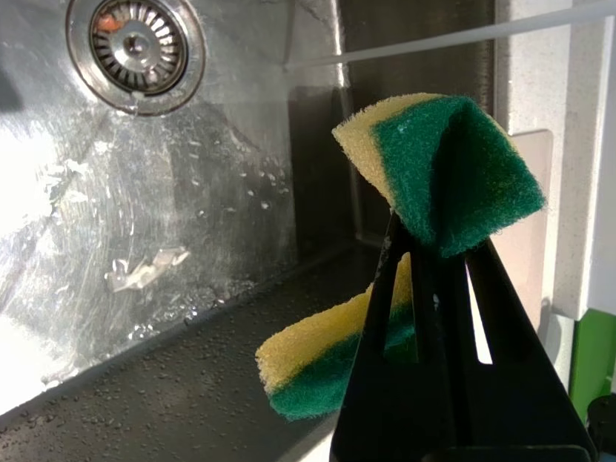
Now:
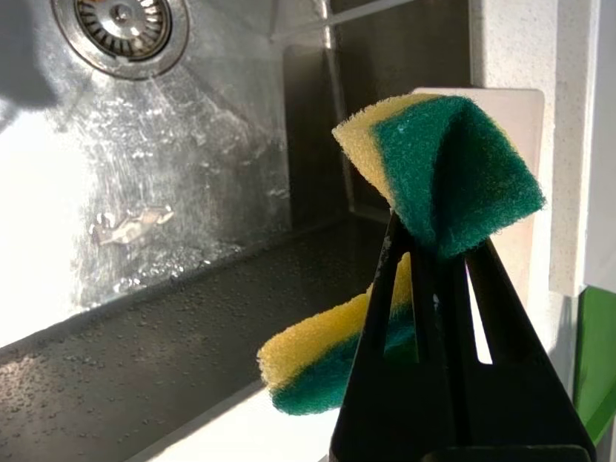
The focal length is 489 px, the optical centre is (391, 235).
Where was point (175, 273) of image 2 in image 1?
[189, 315]
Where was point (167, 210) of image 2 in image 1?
[182, 251]
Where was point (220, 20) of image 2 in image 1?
[235, 49]
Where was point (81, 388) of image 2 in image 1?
[111, 458]
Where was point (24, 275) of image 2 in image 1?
[34, 331]
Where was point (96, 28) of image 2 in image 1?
[110, 61]
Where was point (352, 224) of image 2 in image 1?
[362, 253]
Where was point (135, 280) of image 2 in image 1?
[149, 326]
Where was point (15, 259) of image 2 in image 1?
[26, 314]
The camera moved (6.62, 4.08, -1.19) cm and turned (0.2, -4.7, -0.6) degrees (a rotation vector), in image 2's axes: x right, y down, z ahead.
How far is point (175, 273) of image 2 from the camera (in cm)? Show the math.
Match in image 1: (189, 315)
Lens distortion: small
Corrected for the turn = (189, 315) rotated by (-0.2, 4.7, 0.6) degrees = (234, 313)
Parallax in x = 234 - 175 = 59 px
Pixels from centre = 234 - 391 = -157 px
Depth = (focal length * move right - pixels from centre * move ahead) / parallax = (489 * 6.62 - (-157) * (-1.19)) / 59 = (3237.18 - 186.83) / 59 = 3050.35 / 59 = 51.7 cm
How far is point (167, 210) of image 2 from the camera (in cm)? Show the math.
Match in image 1: (182, 251)
Lens distortion: small
Corrected for the turn = (182, 251) rotated by (-0.2, 4.7, 0.6) degrees = (228, 250)
Parallax in x = 228 - 167 = 61 px
Pixels from centre = 228 - 391 = -163 px
Depth = (focal length * move right - pixels from centre * move ahead) / parallax = (489 * 6.62 - (-163) * (-1.19)) / 61 = (3237.18 - 193.97) / 61 = 3043.21 / 61 = 49.9 cm
